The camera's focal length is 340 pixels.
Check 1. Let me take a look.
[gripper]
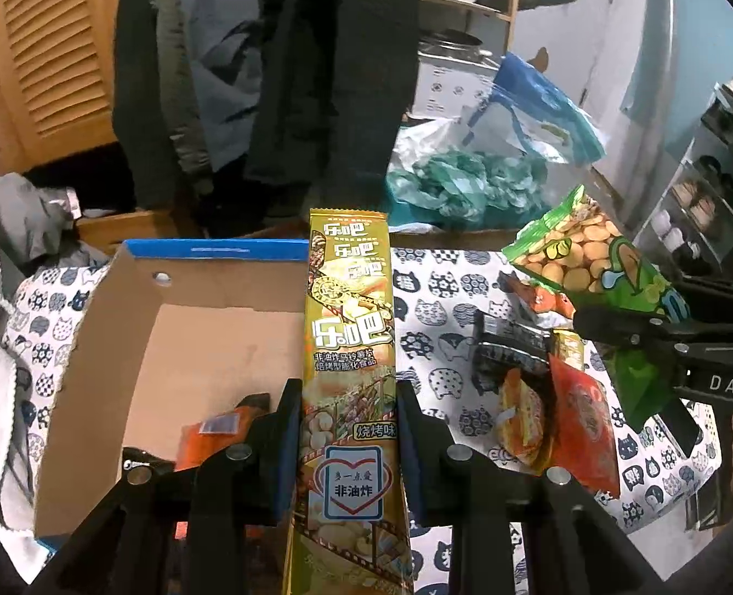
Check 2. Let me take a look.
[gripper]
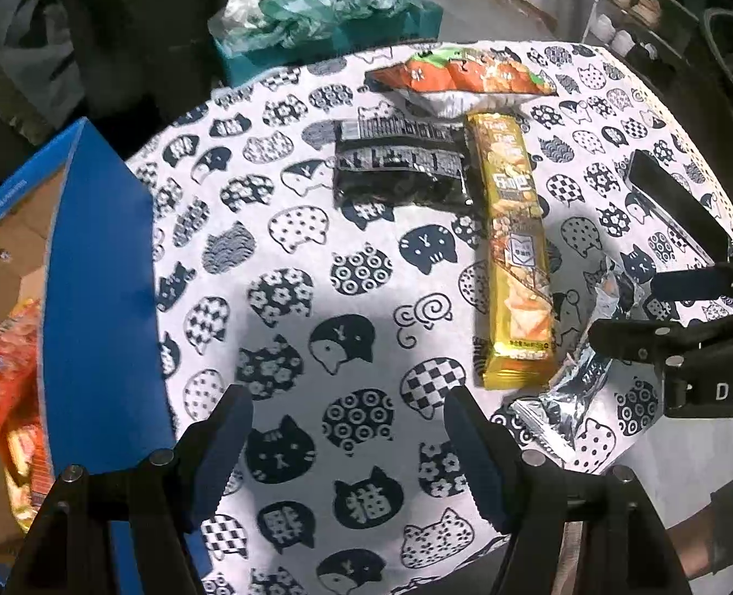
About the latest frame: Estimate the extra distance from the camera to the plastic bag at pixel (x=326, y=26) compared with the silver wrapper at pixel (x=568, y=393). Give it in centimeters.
about 13.8 cm
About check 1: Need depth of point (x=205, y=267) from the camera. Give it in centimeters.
about 31.6 cm
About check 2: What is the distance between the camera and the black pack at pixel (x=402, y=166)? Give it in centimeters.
about 21.9 cm
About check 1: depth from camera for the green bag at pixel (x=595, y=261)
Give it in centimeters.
about 14.0 cm
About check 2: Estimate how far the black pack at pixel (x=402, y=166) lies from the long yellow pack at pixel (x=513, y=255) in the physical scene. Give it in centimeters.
about 9.5 cm
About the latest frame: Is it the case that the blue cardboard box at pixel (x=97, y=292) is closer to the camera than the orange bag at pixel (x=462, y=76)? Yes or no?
yes
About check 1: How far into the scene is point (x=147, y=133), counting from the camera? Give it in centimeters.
about 44.7 cm
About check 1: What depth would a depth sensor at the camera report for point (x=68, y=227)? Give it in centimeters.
about 61.3 cm
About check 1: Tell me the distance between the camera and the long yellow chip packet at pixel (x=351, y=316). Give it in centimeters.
about 13.0 cm
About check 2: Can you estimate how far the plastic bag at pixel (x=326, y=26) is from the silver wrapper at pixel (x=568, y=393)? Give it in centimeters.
about 42.1 cm
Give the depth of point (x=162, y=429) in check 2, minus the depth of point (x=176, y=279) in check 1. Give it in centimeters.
-15.6 cm
